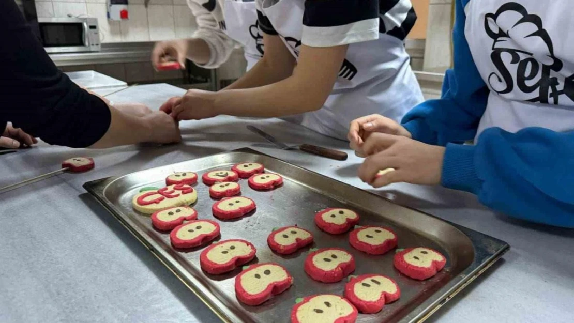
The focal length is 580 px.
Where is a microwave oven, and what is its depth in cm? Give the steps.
Pixel: (69, 34)
Edges: (38, 32), (99, 36)
Size in the image = √((99 − 38)² + (36 − 32)²) = 61 px
True size ≈ 44.0 cm
Distance from the camera = focal length × true size / size in the image = 580 × 44.0 / 61 = 418.4 cm
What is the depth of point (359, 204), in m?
1.416
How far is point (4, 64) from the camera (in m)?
1.411
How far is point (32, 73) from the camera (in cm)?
146.2
